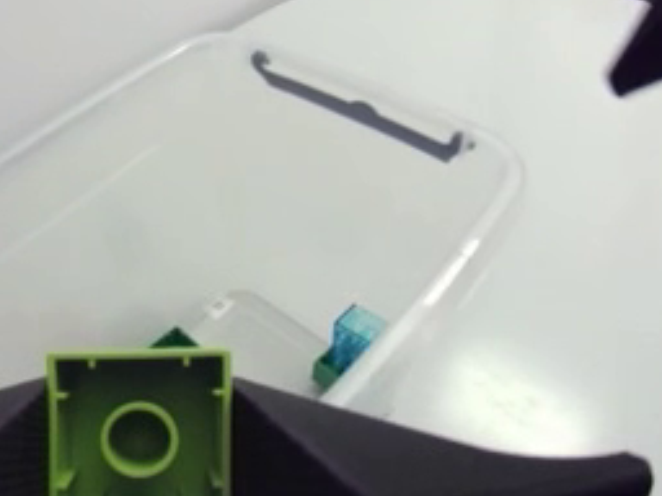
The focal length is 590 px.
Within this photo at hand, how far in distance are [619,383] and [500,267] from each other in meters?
0.124

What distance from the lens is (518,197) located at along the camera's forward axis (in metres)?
0.221

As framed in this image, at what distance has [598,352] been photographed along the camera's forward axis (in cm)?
37.7

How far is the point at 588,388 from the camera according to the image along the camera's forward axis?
0.358 metres

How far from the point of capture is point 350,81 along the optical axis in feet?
0.904

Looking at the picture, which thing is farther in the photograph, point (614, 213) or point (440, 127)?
point (614, 213)

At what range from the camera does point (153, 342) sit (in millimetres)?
347

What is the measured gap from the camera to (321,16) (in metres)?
0.691

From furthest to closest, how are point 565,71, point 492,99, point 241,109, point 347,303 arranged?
point 565,71, point 492,99, point 347,303, point 241,109

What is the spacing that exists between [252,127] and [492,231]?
16.5 cm

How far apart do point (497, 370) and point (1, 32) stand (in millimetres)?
480

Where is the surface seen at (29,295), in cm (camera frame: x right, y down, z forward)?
(-14.7, 2.5, 26.1)

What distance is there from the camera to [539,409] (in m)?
0.349

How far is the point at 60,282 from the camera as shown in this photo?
0.275m

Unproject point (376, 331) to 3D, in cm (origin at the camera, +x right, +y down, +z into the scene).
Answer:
(2.6, 4.5, 32.2)

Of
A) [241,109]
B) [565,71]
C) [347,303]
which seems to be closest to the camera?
[241,109]

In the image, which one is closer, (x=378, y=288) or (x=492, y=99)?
(x=378, y=288)

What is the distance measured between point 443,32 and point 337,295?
415 mm

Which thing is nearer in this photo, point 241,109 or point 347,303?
point 241,109

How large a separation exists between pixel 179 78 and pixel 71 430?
234 mm

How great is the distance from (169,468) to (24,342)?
0.218 metres

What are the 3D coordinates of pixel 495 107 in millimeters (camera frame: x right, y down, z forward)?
(171, -135, 563)

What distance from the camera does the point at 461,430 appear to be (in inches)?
13.39
